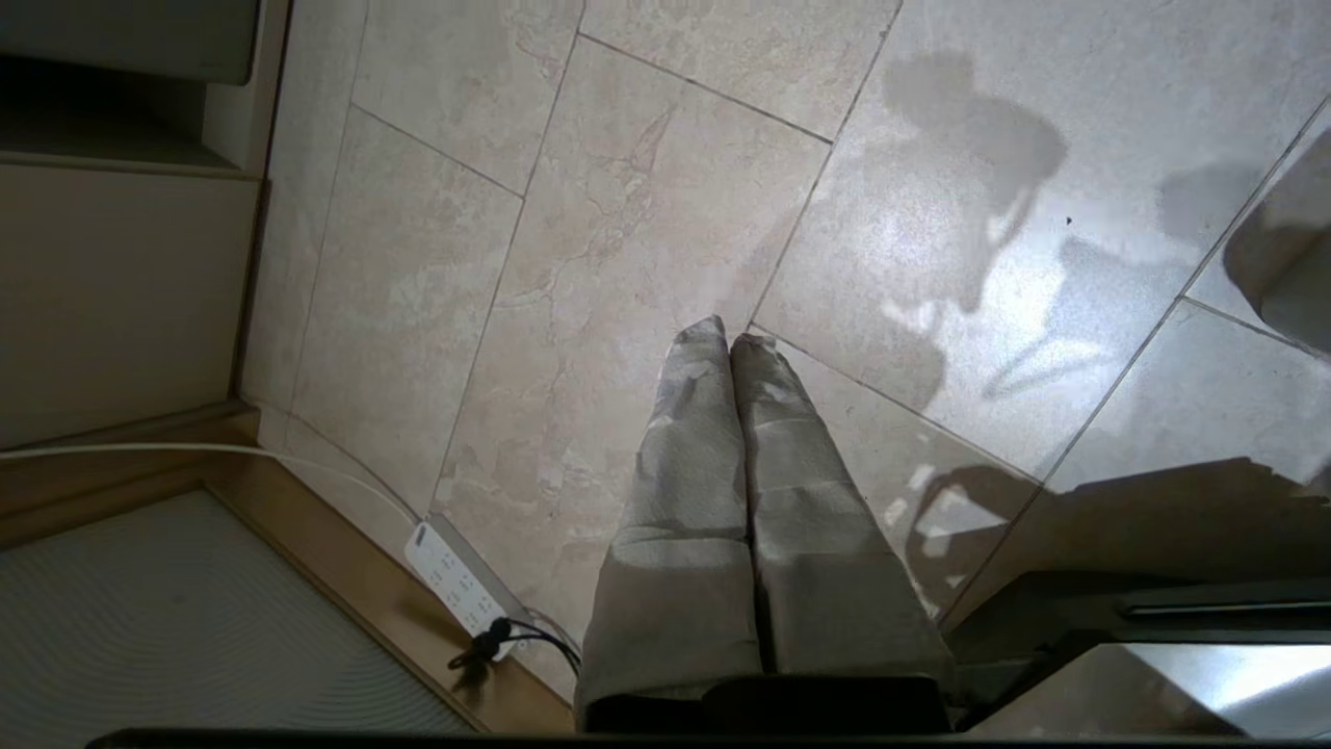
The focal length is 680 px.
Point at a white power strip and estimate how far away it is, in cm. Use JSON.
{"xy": [432, 558], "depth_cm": 104.4}
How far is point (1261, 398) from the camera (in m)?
0.563
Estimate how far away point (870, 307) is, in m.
0.701
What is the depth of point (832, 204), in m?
0.702
